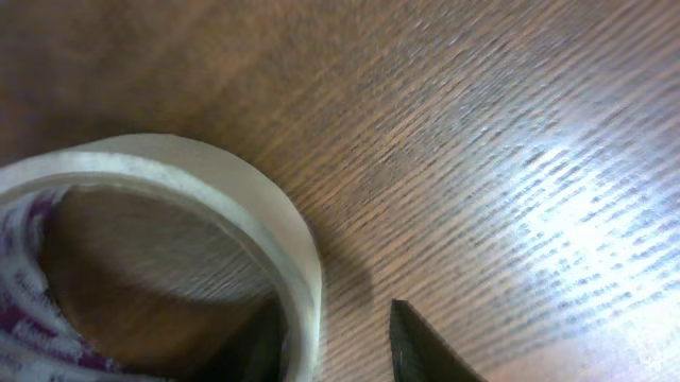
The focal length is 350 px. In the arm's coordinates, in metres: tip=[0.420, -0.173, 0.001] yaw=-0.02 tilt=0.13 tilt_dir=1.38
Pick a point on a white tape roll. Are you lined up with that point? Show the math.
White tape roll: pixel (166, 166)
Spot straight below the gripper: (335, 293)
Offset right in the image ~ -0.037 m
Offset up in the image ~ 0.044 m
Image right, in the arm's axes = (cos(yaw), sin(yaw)) = (cos(-0.02), sin(-0.02)) = (1.000, -0.020)
Image up, in the arm's axes = (-sin(yaw), cos(yaw)) = (0.020, 1.000)
Move = offset right * image right + offset up * image up = -0.037 * (1.000, -0.020) + 0.044 * (0.020, 1.000) = (-0.036, 0.045) m
Target = tip + move = (0.420, -0.173) + (-0.036, 0.045) = (0.384, -0.128) m
Length of the move = sqrt((-0.036)**2 + 0.045**2) = 0.058 m
Lined up (within 0.02 m)? 0.058 >= 0.02, so no
